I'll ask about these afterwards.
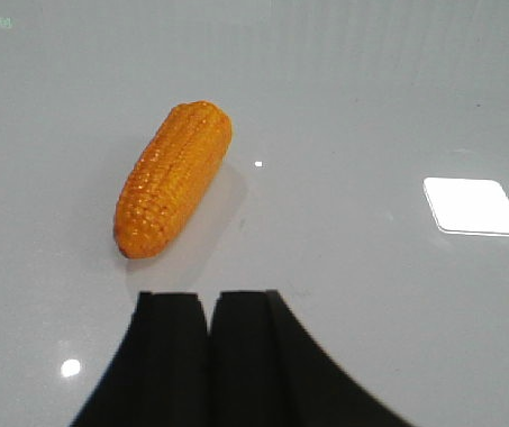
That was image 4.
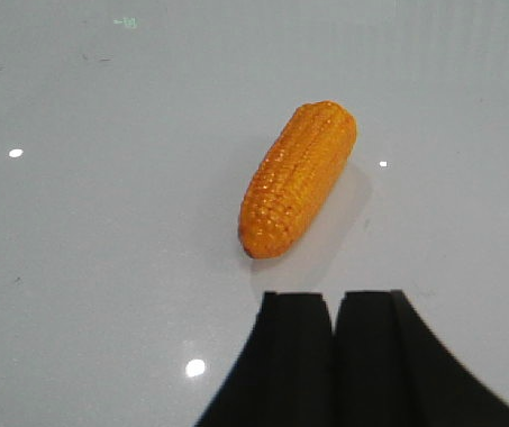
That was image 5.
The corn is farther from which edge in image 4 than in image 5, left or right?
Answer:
Right.
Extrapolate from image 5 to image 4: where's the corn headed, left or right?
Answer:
Left.
